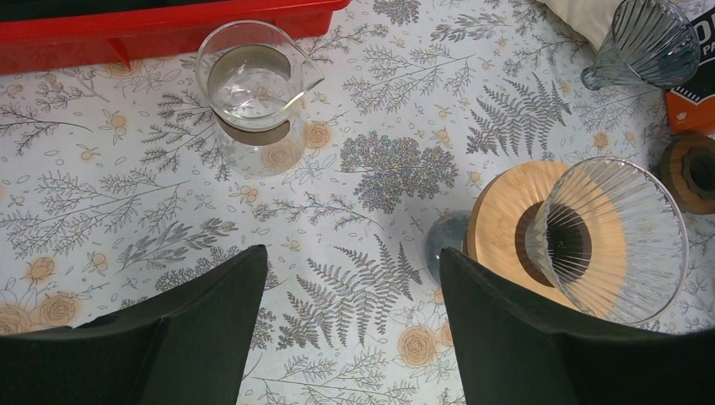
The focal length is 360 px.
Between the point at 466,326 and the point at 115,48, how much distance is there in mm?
362

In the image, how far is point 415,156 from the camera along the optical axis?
1.303 feet

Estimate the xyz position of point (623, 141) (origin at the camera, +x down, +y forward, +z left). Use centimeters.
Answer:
(-8.2, 45.4, -33.5)

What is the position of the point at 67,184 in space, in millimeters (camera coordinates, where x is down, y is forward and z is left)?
(-20, 329, 268)

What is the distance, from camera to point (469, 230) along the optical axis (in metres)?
0.25

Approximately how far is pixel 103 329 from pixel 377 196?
324mm

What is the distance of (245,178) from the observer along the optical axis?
1.180ft

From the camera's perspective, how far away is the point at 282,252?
354 mm

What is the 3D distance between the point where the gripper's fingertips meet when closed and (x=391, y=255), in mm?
230

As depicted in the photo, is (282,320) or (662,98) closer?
(282,320)

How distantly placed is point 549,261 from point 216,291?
0.629ft

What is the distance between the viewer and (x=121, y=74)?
35.3 centimetres

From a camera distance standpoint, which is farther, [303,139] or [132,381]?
[303,139]

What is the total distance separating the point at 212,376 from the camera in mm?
94

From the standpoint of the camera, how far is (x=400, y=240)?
0.38 metres

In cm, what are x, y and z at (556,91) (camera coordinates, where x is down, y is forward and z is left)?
(-14.3, 44.7, -24.6)

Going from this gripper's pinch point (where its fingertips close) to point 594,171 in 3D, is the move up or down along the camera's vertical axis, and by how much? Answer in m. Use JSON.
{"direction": "up", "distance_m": 0.041}

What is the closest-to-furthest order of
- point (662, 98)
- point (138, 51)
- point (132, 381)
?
point (132, 381) → point (138, 51) → point (662, 98)

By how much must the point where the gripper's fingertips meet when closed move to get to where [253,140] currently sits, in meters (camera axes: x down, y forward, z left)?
(-0.070, 0.131, 0.080)

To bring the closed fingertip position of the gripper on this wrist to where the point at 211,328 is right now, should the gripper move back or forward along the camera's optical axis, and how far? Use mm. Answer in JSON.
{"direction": "back", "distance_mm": 56}

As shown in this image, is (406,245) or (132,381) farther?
(406,245)

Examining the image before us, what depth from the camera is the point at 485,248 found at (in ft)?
0.79

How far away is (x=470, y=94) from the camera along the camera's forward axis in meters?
0.42

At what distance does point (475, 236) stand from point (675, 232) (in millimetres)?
121

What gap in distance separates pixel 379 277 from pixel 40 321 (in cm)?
30.0

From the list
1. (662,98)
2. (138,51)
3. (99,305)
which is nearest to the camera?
(99,305)

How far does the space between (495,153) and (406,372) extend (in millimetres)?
258
